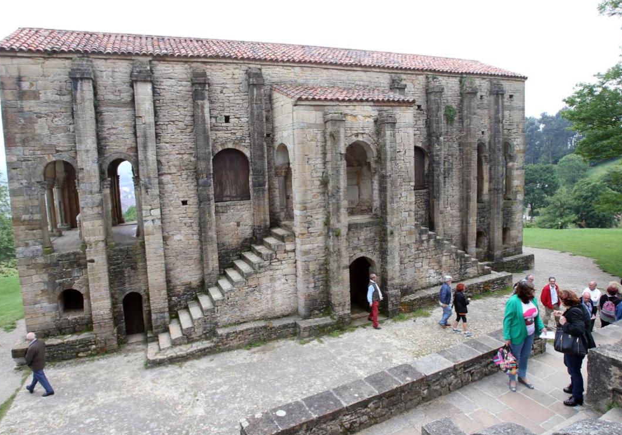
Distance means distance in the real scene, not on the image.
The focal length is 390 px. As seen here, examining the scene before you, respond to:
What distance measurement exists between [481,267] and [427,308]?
361cm

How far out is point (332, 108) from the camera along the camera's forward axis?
12537 mm

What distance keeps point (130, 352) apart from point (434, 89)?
49.2 feet

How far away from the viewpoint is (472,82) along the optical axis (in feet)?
57.4

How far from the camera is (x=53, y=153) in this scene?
39.1 feet

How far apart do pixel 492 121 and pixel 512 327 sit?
14118 mm

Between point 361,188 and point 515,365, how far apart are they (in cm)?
976

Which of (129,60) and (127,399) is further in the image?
(129,60)

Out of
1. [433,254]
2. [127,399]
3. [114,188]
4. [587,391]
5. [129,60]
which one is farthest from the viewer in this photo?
[114,188]

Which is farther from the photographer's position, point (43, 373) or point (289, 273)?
point (289, 273)

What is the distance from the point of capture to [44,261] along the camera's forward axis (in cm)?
1217

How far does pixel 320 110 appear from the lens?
12.4 metres

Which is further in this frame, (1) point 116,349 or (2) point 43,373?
(1) point 116,349

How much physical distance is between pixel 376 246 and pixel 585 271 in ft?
37.9

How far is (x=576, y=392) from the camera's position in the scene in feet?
20.1

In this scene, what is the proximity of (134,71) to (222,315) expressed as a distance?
26.1 feet

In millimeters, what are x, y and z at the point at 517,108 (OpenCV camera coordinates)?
(10215, -5418, 19086)

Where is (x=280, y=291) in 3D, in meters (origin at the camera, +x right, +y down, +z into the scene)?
(-0.96, 2.37, 12.81)

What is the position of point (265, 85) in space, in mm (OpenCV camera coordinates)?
(-1605, -4715, 14022)

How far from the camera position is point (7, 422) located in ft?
30.2

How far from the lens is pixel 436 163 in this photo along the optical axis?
17111 millimetres

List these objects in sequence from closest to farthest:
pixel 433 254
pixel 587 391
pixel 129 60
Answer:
pixel 587 391
pixel 129 60
pixel 433 254

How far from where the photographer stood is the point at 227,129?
45.1 ft
